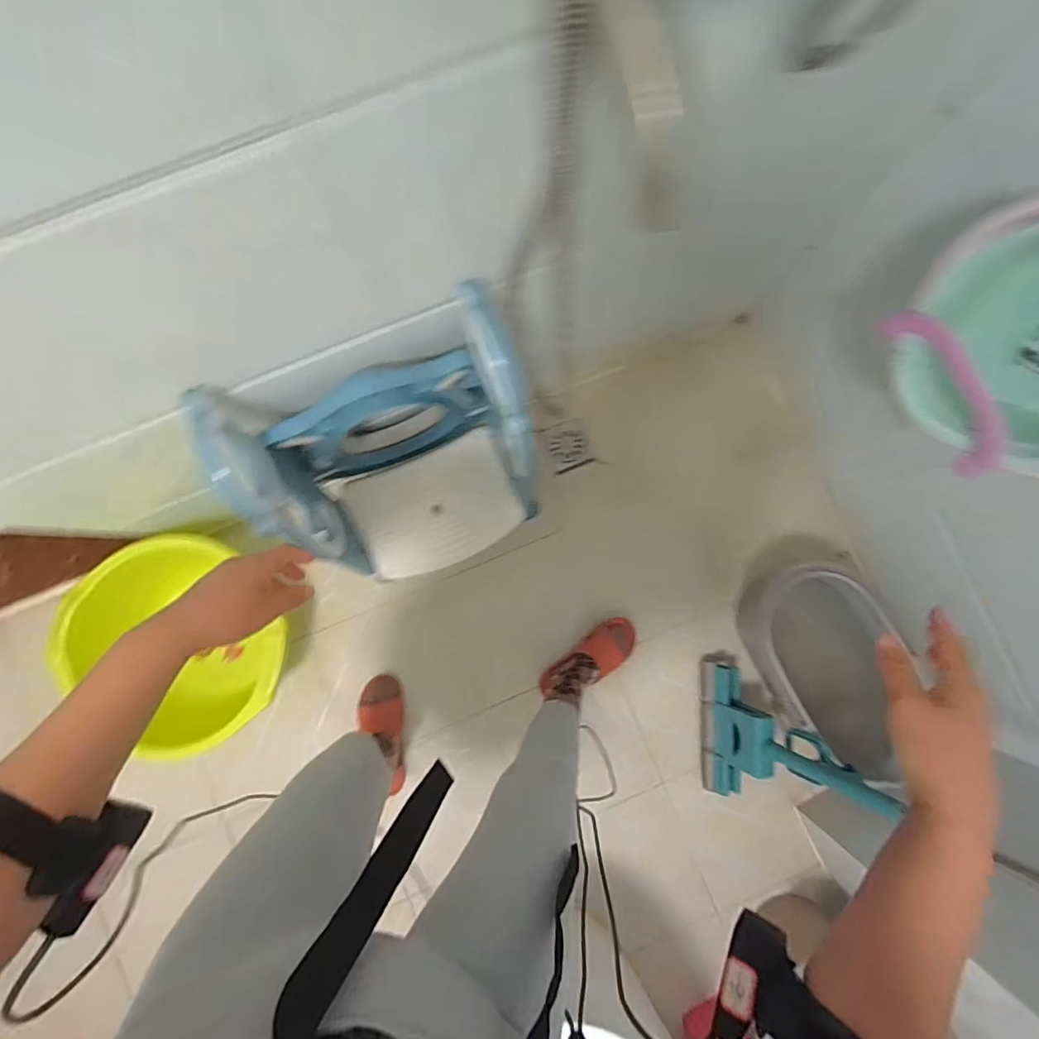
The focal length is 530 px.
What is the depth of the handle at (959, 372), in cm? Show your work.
Endpoints: (912, 311), (995, 469)
Physical size ~ 21.4 cm
Size in the image = sqrt((995 - 912)**2 + (469 - 311)**2) = 178 px
Depth = focal length * physical size / size in the image = 530 * 21.4 / 178 = 63.7 cm
